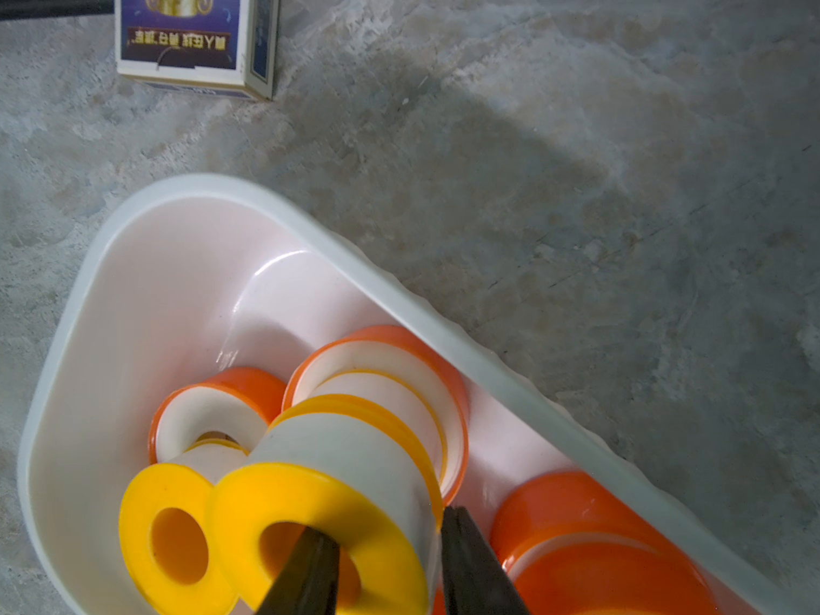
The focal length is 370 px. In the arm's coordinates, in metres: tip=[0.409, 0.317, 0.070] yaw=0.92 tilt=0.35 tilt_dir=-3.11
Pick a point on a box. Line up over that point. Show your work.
Box: pixel (197, 46)
Spot straight below the gripper: (384, 528)
Gap right in the picture ≈ -0.085 m
Gap up in the picture ≈ 0.134 m
Picture right, in the arm's axes = (cos(yaw), sin(yaw)) = (cos(0.92), sin(0.92)) = (0.606, 0.796)
Picture up, in the arm's axes = (-sin(yaw), cos(yaw)) = (-0.796, 0.606)
Move = gap right · picture right + gap up · picture up = -0.085 · (0.606, 0.796) + 0.134 · (-0.796, 0.606) = (-0.158, 0.014) m
Goal = tip + move = (0.409, 0.317) + (-0.158, 0.014) = (0.251, 0.331) m
Length of the move = √((-0.158)² + 0.014²) = 0.159 m
Lined up to begin with (within 0.02 m)? 0.159 ≥ 0.02, so no
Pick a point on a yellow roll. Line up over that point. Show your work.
Yellow roll: pixel (179, 579)
Spot straight below the gripper: (384, 528)
Gap right in the picture ≈ -0.082 m
Gap up in the picture ≈ -0.047 m
Picture right, in the arm's axes = (cos(yaw), sin(yaw)) = (cos(0.92), sin(0.92)) = (0.606, 0.796)
Picture up, in the arm's axes = (-sin(yaw), cos(yaw)) = (-0.796, 0.606)
Move = gap right · picture right + gap up · picture up = -0.082 · (0.606, 0.796) + (-0.047) · (-0.796, 0.606) = (-0.012, -0.094) m
Goal = tip + move = (0.409, 0.317) + (-0.012, -0.094) = (0.397, 0.223) m
Length of the move = √((-0.012)² + (-0.094)²) = 0.095 m
Lined up to begin with (within 0.02 m)? 0.095 ≥ 0.02, so no
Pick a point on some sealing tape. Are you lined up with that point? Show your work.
Sealing tape: pixel (233, 403)
Spot straight below the gripper: (384, 528)
Gap right in the picture ≈ -0.072 m
Gap up in the picture ≈ 0.008 m
Picture right, in the arm's axes = (cos(yaw), sin(yaw)) = (cos(0.92), sin(0.92)) = (0.606, 0.796)
Picture up, in the arm's axes = (-sin(yaw), cos(yaw)) = (-0.796, 0.606)
Move = gap right · picture right + gap up · picture up = -0.072 · (0.606, 0.796) + 0.008 · (-0.796, 0.606) = (-0.050, -0.052) m
Goal = tip + move = (0.409, 0.317) + (-0.050, -0.052) = (0.359, 0.265) m
Length of the move = √((-0.050)² + (-0.052)²) = 0.072 m
Lined up (within 0.02 m)? 0.072 ≥ 0.02, so no
